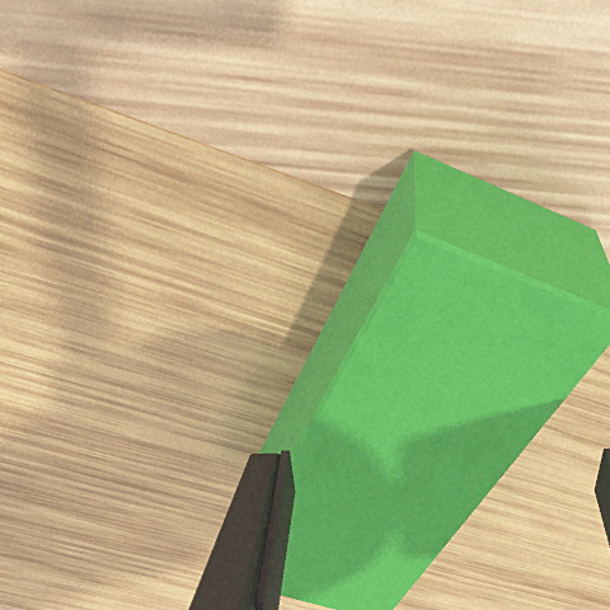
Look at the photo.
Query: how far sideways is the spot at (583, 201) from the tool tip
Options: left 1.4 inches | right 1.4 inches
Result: right 1.4 inches
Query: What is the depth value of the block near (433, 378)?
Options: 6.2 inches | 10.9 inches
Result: 6.2 inches
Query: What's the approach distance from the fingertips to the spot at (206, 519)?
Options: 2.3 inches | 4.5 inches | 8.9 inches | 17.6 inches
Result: 2.3 inches
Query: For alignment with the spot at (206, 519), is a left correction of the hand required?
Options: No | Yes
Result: Yes
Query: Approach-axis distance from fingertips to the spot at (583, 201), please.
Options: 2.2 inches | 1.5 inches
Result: 2.2 inches
